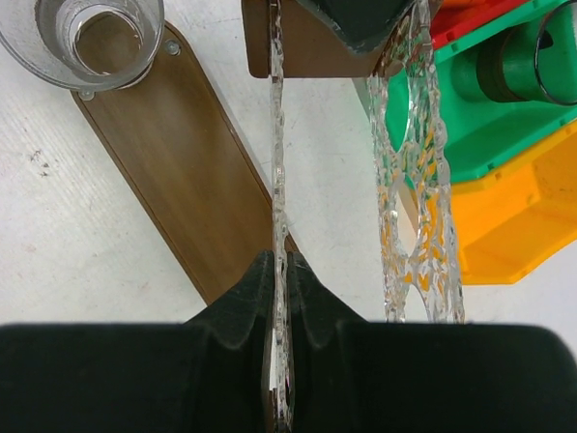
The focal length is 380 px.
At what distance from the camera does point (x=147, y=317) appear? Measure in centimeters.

~36.8 cm.

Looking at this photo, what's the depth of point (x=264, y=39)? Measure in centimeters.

~15.5 cm.

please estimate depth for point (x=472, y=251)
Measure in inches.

~17.2 in.

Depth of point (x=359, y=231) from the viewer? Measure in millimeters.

~412 mm.

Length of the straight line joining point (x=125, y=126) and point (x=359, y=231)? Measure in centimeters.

~25.0 cm.

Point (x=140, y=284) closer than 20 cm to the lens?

No.

